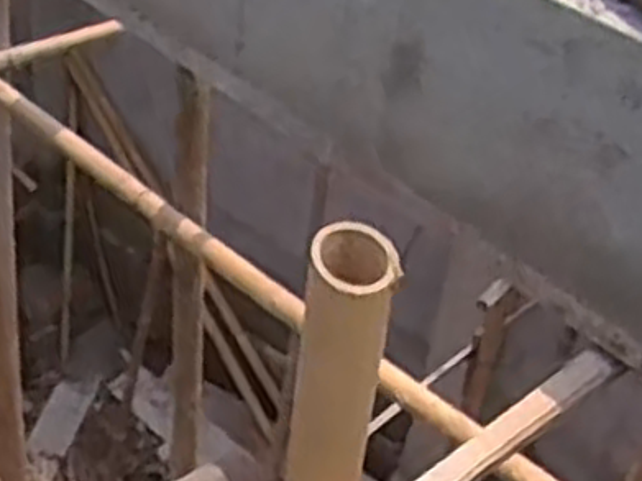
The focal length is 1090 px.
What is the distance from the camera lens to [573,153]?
107.6cm

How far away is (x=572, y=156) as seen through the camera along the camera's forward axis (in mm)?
1077

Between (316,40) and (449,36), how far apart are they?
0.212 m

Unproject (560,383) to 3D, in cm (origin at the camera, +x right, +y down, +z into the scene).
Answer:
(26.3, 15.6, 121.8)

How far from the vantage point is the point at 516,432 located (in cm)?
108.3

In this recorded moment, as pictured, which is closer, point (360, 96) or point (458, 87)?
point (458, 87)

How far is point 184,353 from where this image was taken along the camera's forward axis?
286.0 cm

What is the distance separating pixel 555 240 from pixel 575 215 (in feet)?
0.153

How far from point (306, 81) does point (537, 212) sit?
1.159 ft

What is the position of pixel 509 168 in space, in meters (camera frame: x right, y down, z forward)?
(0.197, -0.076, 1.146)

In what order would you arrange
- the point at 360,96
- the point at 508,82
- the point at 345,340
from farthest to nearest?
1. the point at 360,96
2. the point at 508,82
3. the point at 345,340

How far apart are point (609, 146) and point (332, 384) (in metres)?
0.388

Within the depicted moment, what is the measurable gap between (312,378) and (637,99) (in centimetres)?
40.7

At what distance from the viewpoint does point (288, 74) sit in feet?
4.430

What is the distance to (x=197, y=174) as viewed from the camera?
2477 mm

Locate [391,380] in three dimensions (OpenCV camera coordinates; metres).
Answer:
(0.138, 0.273, 2.165)

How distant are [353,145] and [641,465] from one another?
3.083ft

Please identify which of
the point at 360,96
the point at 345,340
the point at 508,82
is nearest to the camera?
the point at 345,340

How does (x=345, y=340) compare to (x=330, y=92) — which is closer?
(x=345, y=340)

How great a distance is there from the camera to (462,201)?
4.033ft

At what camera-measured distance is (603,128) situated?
1.043 metres

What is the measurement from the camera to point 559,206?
3.654 feet

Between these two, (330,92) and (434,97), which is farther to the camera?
(330,92)
